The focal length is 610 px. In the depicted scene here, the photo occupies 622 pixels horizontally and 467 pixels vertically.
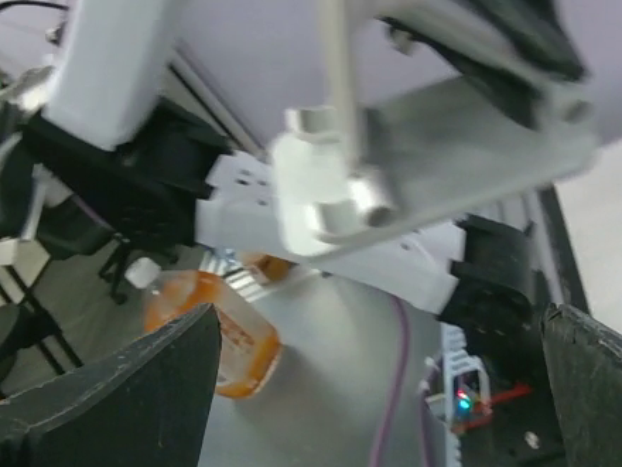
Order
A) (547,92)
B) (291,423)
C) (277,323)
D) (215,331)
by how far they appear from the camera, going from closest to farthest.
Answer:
1. (215,331)
2. (547,92)
3. (291,423)
4. (277,323)

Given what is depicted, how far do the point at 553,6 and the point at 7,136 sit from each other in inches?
22.34

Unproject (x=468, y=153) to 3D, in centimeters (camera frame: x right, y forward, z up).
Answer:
(5.4, 20.3, 2.7)

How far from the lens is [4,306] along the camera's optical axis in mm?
2336

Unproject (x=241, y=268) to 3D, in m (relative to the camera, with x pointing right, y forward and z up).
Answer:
(-0.107, 0.987, -0.055)

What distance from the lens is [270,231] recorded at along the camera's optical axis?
1.490 ft

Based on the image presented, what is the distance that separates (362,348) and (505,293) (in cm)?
27.3

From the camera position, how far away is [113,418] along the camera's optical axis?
9.5 centimetres

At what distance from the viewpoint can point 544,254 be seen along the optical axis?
609mm

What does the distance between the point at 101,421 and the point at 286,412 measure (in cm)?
61.9

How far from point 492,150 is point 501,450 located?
1.176ft

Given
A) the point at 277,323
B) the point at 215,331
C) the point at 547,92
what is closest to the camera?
the point at 215,331

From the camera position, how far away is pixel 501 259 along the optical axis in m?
0.447

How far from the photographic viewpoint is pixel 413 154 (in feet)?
0.695

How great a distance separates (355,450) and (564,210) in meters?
0.333

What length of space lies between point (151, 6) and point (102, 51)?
4.7 cm

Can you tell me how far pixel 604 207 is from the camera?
0.600m

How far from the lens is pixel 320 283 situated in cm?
82.2

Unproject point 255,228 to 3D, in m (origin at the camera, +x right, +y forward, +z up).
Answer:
(-0.039, 0.453, 0.003)

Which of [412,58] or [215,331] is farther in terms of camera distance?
[412,58]

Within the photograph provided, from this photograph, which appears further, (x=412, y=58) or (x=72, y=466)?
(x=412, y=58)

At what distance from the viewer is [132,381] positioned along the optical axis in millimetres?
101

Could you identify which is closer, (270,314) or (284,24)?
(284,24)
